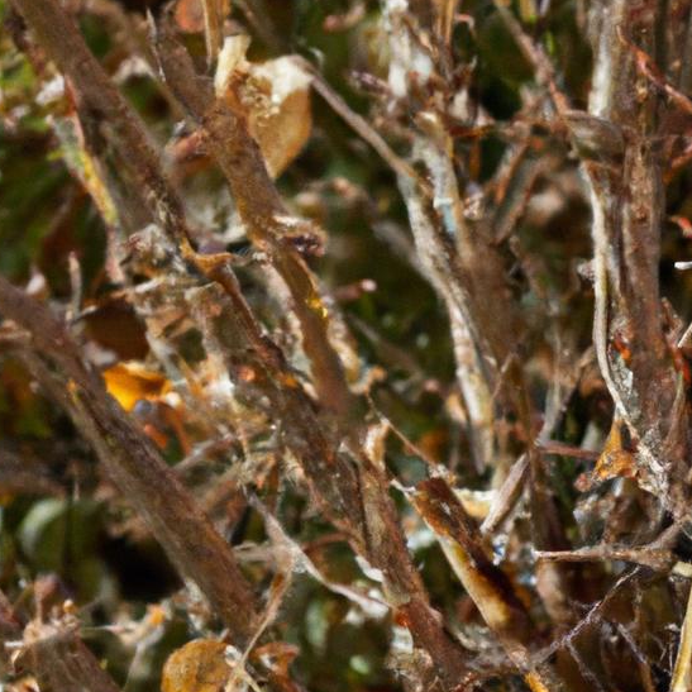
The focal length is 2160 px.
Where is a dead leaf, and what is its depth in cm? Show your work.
Position in the image: (267, 100)
Endpoints: (230, 36), (297, 156)
Apparent span = sqrt((297 - 230)^2 + (156 - 36)^2) = 137 px
True span ≈ 2.9 cm
Depth = focal length * true span / apparent span = 2160 * 2.9 / 137 = 45.7 cm
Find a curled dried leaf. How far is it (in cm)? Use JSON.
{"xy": [195, 678], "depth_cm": 36.2}
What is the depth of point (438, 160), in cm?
41.1
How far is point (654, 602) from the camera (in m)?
0.372
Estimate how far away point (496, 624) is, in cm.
37.2
